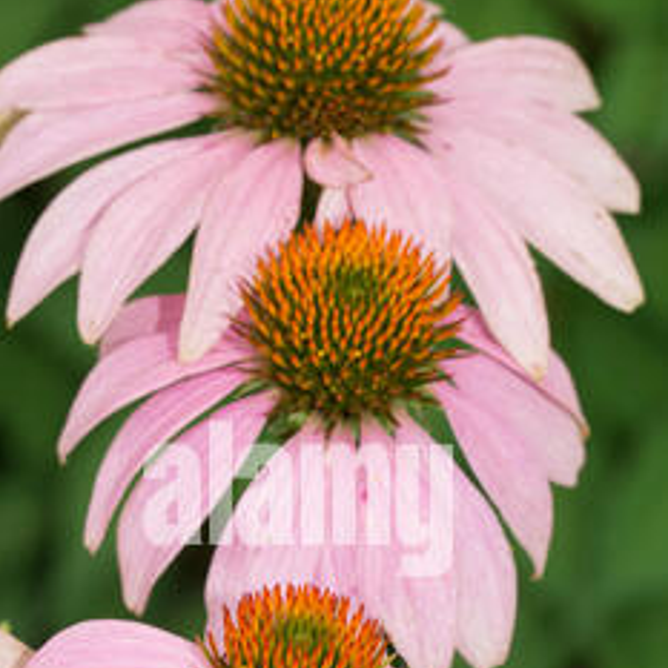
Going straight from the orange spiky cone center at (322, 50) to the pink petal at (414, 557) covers 9.5 cm.
